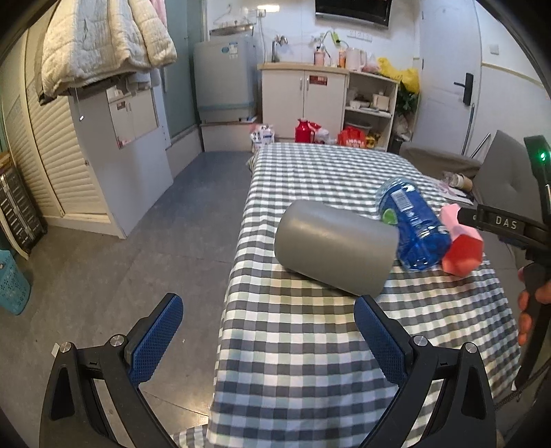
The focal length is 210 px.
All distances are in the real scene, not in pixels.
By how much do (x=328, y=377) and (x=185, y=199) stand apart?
131.5 centimetres

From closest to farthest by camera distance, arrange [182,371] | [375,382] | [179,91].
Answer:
1. [375,382]
2. [182,371]
3. [179,91]

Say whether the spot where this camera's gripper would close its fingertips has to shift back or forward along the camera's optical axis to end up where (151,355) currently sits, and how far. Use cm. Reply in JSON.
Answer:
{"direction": "back", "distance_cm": 6.2}

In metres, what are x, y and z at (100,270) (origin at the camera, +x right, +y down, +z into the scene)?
(-0.862, 0.177, 0.833)

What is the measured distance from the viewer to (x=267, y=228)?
261mm

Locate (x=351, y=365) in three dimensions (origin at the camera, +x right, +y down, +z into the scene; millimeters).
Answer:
(68, 106, 141)

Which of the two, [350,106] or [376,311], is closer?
[376,311]

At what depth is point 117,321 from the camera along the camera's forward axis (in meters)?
0.65

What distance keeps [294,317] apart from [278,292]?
0.03m

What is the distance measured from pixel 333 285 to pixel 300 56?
2217mm

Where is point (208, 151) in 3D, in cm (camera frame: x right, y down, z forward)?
(-57.6, -81.1, 187.7)

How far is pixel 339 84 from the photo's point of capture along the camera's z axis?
1.35 m

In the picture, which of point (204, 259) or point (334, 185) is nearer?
point (334, 185)

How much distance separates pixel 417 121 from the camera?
4.851 feet

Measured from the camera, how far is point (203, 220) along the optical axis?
111.2 centimetres

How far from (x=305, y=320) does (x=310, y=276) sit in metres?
0.04

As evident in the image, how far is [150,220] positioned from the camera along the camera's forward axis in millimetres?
1117

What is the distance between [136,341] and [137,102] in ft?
4.35

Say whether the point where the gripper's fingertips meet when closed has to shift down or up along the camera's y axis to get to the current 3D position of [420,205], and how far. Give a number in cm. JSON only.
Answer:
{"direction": "up", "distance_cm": 6.8}

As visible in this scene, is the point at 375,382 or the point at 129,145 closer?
the point at 375,382

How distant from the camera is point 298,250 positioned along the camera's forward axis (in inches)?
6.90

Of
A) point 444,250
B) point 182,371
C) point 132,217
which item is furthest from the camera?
point 132,217

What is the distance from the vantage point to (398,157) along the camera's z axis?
18.29 inches

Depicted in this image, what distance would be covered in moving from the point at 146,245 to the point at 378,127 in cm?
214.4

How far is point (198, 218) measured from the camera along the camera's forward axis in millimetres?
1129

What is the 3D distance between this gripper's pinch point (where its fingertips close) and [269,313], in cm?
6.1

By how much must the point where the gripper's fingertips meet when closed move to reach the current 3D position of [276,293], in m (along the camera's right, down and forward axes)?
(0.008, 0.020, 0.066)
